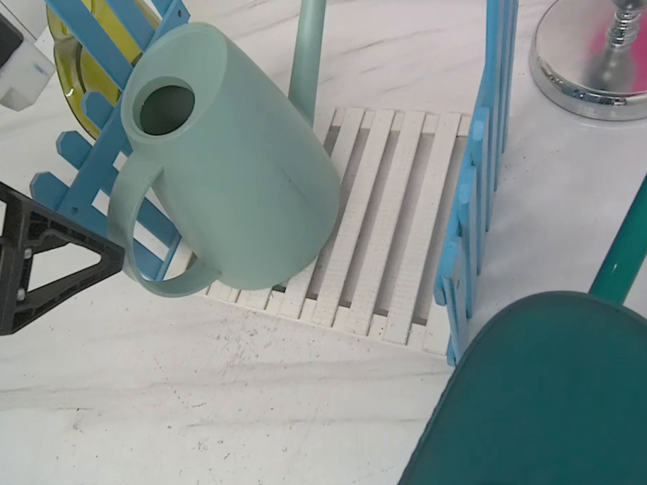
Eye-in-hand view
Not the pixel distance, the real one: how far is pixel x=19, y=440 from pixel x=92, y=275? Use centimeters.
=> About 27.8 cm.
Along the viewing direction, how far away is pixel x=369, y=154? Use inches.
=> About 18.5 in.
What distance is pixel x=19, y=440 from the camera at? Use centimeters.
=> About 45.3 cm.
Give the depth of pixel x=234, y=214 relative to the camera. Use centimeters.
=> About 34.2 cm.
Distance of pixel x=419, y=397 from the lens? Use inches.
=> About 14.3 in.
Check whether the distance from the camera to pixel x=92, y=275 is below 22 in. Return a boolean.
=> True
